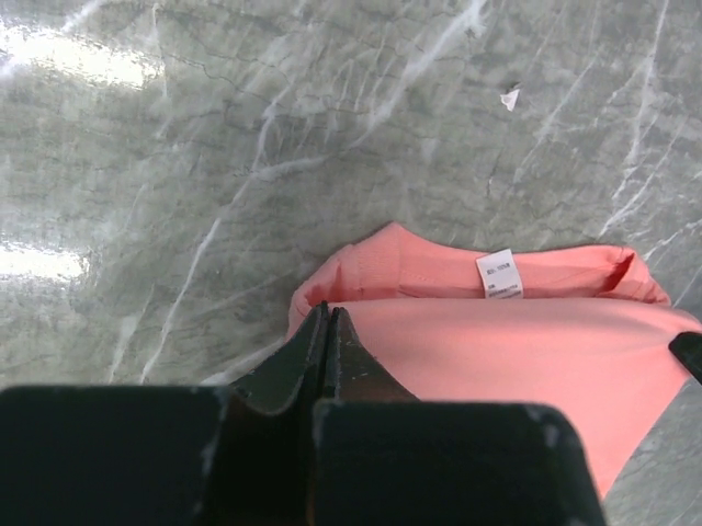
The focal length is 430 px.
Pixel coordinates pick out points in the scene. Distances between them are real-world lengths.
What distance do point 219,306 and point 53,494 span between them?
150 millimetres

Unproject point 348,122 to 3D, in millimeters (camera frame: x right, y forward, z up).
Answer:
(0, 171, 57)

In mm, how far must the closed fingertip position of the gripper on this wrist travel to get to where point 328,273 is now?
34

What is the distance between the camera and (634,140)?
23.3 centimetres

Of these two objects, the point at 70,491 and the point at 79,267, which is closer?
the point at 70,491

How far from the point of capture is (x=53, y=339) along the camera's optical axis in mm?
156

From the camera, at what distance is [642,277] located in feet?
0.823

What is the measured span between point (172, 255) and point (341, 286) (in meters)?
0.069

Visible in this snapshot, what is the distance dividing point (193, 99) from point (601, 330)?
0.727 ft

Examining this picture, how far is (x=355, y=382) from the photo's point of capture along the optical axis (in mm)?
82

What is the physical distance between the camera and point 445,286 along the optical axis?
8.23 inches

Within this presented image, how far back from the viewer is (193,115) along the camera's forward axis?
0.493 feet

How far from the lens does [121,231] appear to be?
15.3 centimetres

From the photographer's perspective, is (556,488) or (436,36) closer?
(556,488)

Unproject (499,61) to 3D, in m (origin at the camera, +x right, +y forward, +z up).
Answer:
(0.066, 0.188, 0.090)

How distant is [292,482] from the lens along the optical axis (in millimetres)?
61

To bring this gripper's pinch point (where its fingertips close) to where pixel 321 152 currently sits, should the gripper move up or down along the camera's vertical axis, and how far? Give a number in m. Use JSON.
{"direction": "up", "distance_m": 0.063}

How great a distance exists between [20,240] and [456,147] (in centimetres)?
17.3

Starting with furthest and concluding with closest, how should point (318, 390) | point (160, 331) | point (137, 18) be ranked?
point (160, 331)
point (137, 18)
point (318, 390)

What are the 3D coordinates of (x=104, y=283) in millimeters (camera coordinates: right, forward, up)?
(-90, 156, -6)

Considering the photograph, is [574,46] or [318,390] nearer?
[318,390]

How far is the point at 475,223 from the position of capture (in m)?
0.210

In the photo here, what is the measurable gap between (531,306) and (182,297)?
0.539 ft

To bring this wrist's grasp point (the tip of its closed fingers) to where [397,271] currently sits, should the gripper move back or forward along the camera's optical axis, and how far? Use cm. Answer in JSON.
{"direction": "forward", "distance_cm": 4.6}

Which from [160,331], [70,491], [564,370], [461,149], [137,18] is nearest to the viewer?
[70,491]

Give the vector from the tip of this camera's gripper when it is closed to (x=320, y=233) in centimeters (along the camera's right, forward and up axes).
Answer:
(-0.6, 3.3, 3.1)
